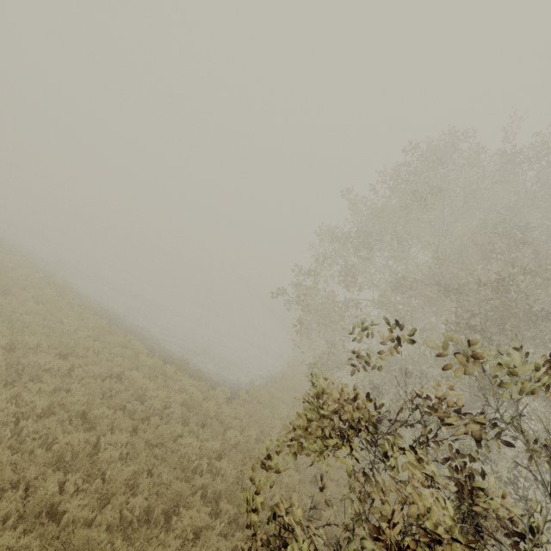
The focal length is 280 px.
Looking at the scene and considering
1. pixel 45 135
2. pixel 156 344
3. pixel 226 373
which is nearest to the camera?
pixel 156 344

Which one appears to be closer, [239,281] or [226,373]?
[226,373]

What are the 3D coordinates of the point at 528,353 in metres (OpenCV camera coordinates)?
(2.18, 0.67, 2.38)

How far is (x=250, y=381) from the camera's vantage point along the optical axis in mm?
14609

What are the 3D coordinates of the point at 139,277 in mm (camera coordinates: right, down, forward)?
(-12367, 195, 24969)

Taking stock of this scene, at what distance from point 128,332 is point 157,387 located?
5173 mm

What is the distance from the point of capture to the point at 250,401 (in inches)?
481

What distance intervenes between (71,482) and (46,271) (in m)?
14.0

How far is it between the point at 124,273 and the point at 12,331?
15867mm

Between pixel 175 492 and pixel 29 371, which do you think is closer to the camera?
pixel 175 492

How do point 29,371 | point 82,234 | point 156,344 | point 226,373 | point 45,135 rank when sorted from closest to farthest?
point 29,371 → point 156,344 → point 226,373 → point 82,234 → point 45,135

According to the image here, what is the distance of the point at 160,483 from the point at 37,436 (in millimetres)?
2834

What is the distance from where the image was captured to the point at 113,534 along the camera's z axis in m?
4.80

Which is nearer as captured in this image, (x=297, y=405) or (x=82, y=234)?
(x=297, y=405)

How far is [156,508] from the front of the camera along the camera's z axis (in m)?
5.74

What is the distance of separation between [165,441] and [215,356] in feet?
28.3

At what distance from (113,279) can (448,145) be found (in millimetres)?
22877

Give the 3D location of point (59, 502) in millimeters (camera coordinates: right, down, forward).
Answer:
(-3978, 4185, 5082)

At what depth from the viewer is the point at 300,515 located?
2.15 m

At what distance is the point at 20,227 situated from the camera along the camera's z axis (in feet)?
69.3

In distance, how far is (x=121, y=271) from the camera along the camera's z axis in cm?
2389

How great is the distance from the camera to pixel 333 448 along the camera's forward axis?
326 centimetres
